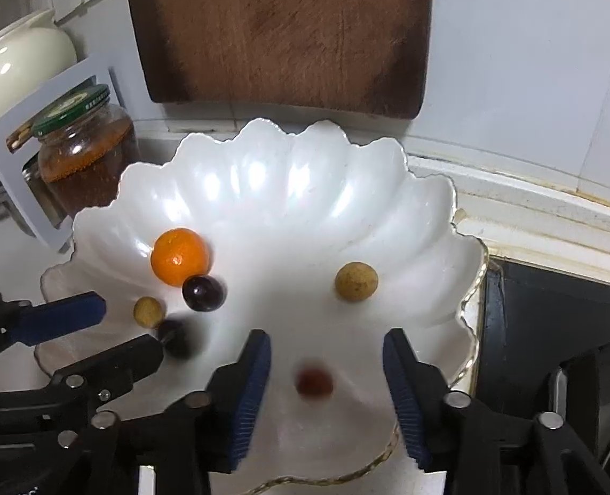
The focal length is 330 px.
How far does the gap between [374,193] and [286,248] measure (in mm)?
82

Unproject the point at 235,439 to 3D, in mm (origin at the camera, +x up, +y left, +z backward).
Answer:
(-48, 18, -71)

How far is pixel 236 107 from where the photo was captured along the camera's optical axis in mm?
306

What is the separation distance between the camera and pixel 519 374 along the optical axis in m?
0.168

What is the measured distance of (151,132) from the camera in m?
0.369

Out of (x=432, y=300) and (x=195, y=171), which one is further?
(x=195, y=171)

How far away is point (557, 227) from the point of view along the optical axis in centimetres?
23.6

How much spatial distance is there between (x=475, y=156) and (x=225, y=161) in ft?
0.719

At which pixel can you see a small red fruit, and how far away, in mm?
(314, 383), 181 mm

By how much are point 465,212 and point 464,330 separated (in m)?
0.169

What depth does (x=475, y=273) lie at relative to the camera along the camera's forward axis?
153mm

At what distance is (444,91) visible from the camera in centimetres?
21.9

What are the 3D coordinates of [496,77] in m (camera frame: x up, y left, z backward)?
(0.128, -0.140, -0.191)

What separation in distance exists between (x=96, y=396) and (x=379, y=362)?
14.8 centimetres

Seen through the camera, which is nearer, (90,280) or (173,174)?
(90,280)

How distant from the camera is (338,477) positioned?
0.098 m

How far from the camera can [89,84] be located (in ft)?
0.933

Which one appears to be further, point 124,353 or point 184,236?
point 184,236
